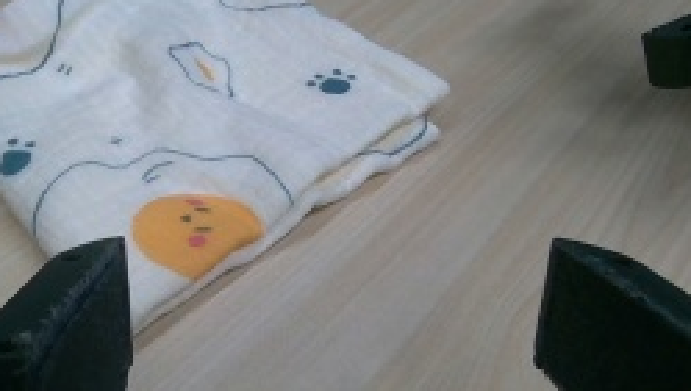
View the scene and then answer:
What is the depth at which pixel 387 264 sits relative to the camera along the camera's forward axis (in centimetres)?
19.1

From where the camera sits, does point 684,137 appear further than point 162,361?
Yes

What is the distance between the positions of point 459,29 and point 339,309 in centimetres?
18.1

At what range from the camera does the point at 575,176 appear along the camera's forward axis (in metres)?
0.236

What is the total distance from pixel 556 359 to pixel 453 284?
9.1 cm

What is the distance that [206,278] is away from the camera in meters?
0.172

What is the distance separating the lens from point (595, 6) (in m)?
0.339

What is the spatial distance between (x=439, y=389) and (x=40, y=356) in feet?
0.395

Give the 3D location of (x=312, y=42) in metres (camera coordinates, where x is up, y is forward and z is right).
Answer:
(0.062, 0.251, -0.014)

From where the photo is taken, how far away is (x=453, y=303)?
0.184 metres

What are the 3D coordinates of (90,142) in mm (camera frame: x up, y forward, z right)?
(17, 193, -84)

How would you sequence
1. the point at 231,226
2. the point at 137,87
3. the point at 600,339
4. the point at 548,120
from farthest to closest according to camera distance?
1. the point at 548,120
2. the point at 137,87
3. the point at 231,226
4. the point at 600,339

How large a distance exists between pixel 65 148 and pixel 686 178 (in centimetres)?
22.8

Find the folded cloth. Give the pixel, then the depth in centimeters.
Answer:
(170,115), 20.7 centimeters

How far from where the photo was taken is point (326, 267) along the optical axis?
18.7 cm

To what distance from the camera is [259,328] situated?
0.167 m

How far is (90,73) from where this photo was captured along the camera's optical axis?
0.731 ft
